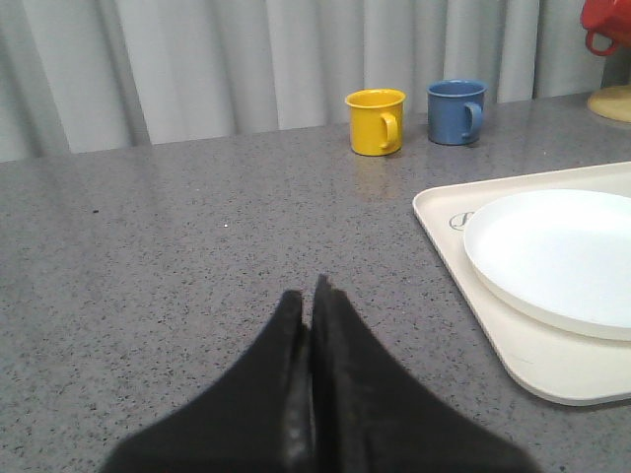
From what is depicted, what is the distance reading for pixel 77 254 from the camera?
0.475m

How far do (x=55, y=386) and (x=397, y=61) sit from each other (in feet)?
1.993

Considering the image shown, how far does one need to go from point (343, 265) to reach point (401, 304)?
0.229 feet

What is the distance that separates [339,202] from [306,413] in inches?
17.33

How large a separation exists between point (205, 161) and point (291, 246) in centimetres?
26.8

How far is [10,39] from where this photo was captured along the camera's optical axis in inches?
26.69

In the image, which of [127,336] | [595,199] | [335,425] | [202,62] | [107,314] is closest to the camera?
[335,425]

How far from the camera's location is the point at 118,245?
48.2 centimetres

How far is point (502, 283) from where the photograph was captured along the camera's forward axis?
37.4 cm

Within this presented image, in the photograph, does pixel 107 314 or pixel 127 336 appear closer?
pixel 127 336

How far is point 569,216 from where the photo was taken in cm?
44.2

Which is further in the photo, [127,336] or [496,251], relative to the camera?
[496,251]

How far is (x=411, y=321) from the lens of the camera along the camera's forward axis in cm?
34.9

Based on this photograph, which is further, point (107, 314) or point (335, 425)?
point (107, 314)

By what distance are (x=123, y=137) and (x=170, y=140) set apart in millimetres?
68

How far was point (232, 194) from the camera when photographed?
0.561 meters

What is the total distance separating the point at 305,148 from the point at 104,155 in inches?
11.88

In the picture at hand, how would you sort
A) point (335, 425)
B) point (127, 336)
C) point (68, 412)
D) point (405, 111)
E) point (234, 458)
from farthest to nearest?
point (405, 111) → point (127, 336) → point (68, 412) → point (335, 425) → point (234, 458)

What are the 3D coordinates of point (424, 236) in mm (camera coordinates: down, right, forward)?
(21, 99, 444)

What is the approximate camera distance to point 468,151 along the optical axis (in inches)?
24.12

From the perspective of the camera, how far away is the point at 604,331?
30.5 cm

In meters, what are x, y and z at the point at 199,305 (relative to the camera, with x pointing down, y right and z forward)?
(0.073, -0.093, 0.387)

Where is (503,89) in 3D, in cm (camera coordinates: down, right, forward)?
(-19.7, 29.3, 76.4)
